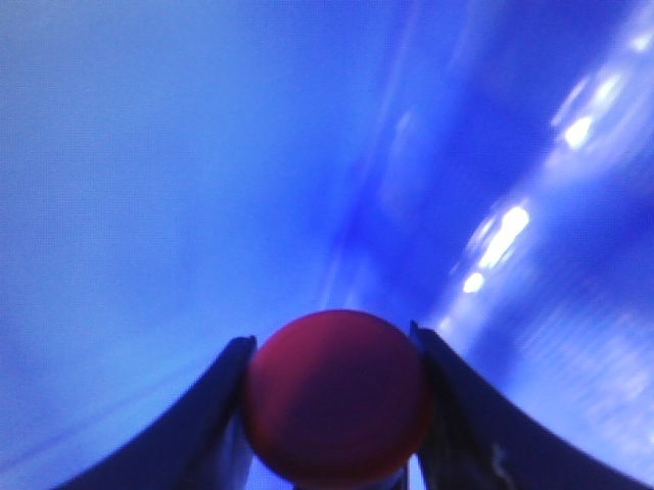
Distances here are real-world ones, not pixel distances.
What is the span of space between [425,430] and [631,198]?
0.200 feet

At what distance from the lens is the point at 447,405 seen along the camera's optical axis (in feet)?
0.28

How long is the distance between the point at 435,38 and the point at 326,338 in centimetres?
7.6

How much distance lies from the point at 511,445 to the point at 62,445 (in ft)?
0.47

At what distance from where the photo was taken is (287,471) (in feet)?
0.28

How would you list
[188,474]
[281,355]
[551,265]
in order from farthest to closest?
[551,265], [281,355], [188,474]

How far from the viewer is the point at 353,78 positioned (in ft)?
0.40

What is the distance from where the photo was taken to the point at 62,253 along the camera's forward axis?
10.5 cm

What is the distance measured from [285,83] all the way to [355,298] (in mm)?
101

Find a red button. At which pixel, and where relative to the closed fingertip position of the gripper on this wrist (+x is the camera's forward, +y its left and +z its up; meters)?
(338, 396), offset (-0.023, 0.000, 0.002)

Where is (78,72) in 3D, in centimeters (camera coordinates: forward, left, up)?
(8.1, 3.9, 2.6)

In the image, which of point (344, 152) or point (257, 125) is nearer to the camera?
point (257, 125)

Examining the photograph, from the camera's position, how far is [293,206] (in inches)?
5.67

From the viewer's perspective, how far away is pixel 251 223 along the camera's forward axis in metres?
0.14

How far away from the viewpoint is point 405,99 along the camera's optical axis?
13.6 cm

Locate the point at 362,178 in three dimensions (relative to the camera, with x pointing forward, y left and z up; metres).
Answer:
(0.155, -0.012, 0.017)

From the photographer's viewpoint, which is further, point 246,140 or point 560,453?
point 246,140

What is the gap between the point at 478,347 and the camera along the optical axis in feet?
0.49
